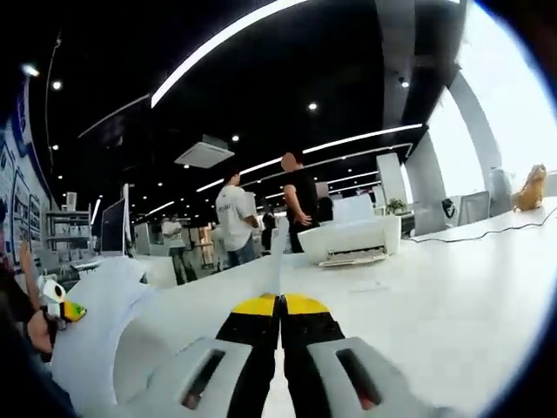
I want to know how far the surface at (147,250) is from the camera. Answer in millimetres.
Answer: About 2915 mm
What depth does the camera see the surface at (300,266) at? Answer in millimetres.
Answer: About 777 mm
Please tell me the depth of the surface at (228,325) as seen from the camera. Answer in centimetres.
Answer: About 7.0 cm
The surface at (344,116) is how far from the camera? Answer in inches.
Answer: About 123.5 in
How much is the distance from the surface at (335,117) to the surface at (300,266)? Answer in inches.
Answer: About 132.7 in
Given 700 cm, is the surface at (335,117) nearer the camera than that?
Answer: Yes
